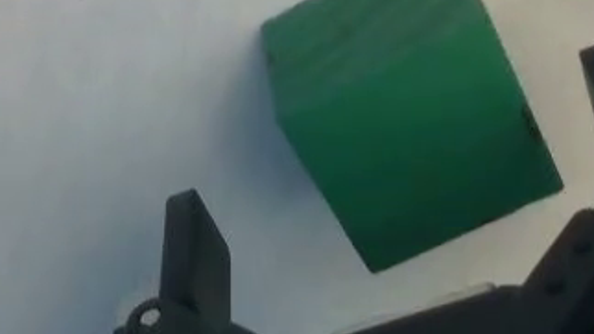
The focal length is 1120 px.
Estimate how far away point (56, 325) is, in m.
0.335
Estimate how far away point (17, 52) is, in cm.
28.2
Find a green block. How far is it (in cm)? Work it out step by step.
Position in the image: (404, 113)
Endpoints: (298, 154), (506, 56)
Size in pixels = sqrt((506 - 298)^2 + (154 - 56)^2) = 230 px
Actual size ≈ 4.7 cm
Distance from the camera = focal length * actual size / size in pixels = 1120 * 4.7 / 230 = 22.9 cm
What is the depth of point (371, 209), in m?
0.251
